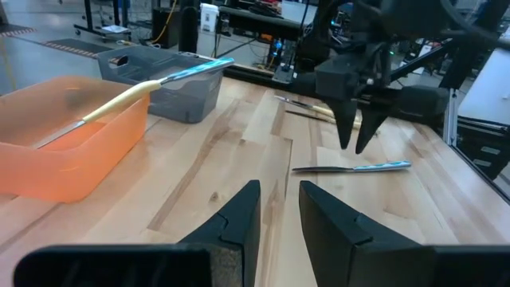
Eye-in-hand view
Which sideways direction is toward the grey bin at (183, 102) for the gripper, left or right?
Left
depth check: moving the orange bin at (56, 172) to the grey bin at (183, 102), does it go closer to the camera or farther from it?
Farther
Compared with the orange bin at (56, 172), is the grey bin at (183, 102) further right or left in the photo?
Right
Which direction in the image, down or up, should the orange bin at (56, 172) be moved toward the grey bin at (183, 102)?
Up
